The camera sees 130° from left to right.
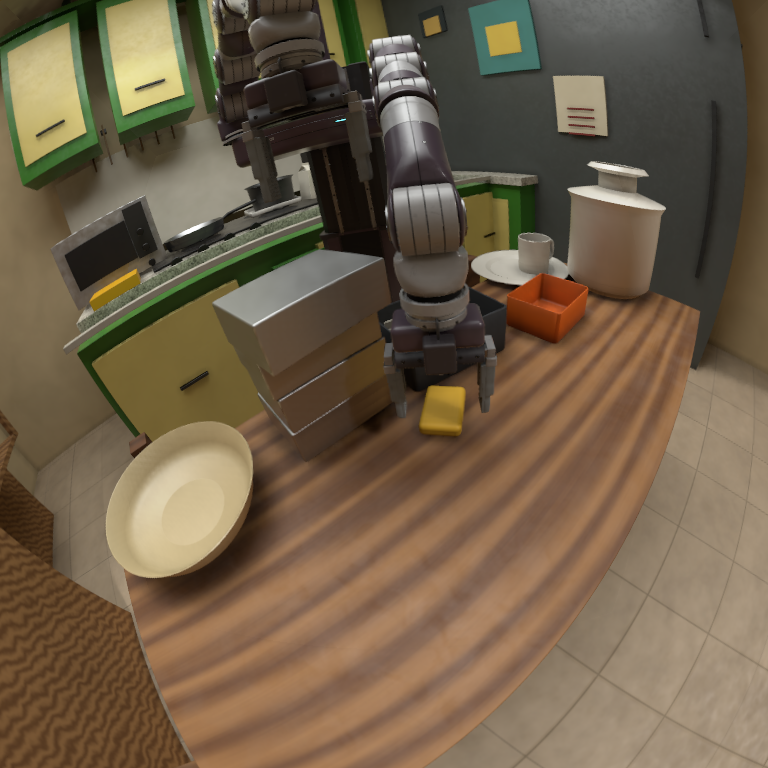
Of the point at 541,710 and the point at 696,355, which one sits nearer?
the point at 541,710

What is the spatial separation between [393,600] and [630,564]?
1.063m

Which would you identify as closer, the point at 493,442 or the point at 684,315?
the point at 493,442

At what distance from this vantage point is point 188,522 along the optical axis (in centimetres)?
39.3

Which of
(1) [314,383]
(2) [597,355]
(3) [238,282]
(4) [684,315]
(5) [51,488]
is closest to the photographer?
(1) [314,383]

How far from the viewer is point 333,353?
16.31 inches

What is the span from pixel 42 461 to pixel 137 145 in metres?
2.454

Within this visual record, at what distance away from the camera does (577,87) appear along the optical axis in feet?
3.537

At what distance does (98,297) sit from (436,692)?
1571mm

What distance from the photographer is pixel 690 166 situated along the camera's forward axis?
900mm

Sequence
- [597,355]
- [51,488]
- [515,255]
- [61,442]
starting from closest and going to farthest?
1. [597,355]
2. [515,255]
3. [51,488]
4. [61,442]

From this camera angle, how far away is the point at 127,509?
387 millimetres

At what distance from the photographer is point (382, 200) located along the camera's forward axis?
0.861 m

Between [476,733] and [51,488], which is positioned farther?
[51,488]

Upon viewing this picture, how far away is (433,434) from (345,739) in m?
0.390

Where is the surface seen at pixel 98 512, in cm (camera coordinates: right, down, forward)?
(-161.1, 72.5, 132.3)

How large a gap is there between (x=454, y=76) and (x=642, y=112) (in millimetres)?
1246

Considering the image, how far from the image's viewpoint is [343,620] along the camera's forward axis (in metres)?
0.287

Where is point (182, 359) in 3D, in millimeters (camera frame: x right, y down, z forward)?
(-744, -90, 1092)

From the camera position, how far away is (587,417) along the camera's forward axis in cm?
43.4

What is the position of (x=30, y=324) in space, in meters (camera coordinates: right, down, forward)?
(-2.394, -0.403, 1.353)

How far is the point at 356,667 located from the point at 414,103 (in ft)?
1.943

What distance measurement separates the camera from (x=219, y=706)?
0.206m
